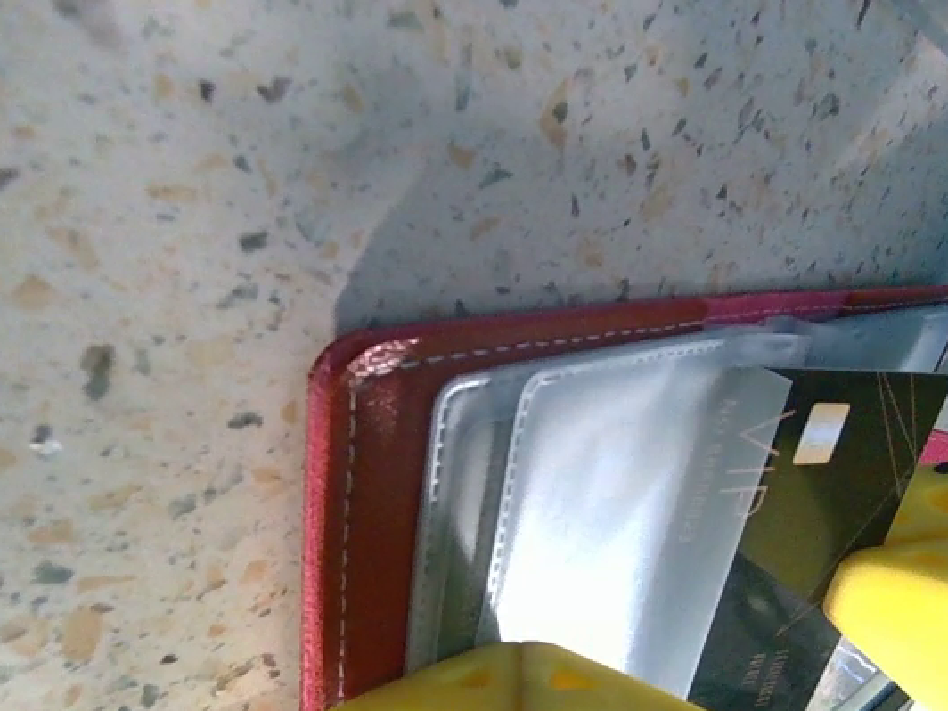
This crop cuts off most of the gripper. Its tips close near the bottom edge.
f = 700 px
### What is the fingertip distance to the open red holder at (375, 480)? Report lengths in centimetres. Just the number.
4.0

